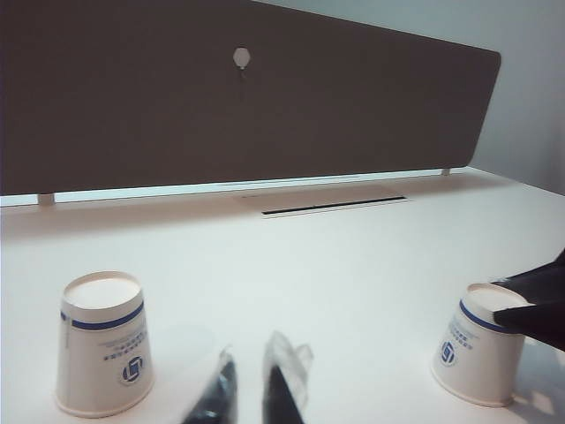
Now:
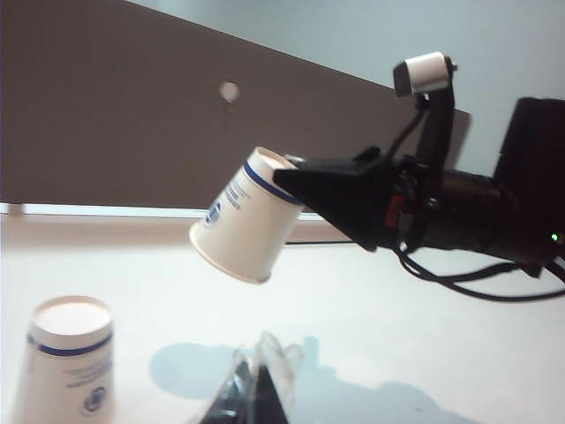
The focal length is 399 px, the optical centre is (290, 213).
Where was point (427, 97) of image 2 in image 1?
moved
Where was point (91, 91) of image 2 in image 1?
[102, 72]
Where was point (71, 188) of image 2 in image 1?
[96, 172]
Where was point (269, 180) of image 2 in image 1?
moved
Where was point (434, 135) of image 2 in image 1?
moved
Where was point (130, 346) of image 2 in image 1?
[165, 318]
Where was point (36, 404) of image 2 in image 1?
[76, 378]
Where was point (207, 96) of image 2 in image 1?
[218, 66]
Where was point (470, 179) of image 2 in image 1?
moved
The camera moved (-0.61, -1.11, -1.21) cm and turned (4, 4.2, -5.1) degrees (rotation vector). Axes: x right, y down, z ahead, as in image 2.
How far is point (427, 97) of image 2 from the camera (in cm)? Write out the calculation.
Same point in image 1: it moved, so can't triangulate
Depth by eye ≈ 27.8 cm
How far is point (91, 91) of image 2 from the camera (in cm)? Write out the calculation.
Same point in image 1: (102, 72)
Lens distortion: small
Corrected for the turn = (102, 72) rotated by (-4, -4.2, 5.1) degrees = (82, 81)
Disparity in y = 81 − 91 = -10 px
Pixels from centre = 81 − 213 = -132 px
Depth = (focal length × move down − pixels from centre × move ahead) / disparity = (399 × (-1.11) − (-132) × (-1.21)) / (-10) = (-442.89 − 159.72) / (-10) = -602.61 / (-10) = 60.3 cm
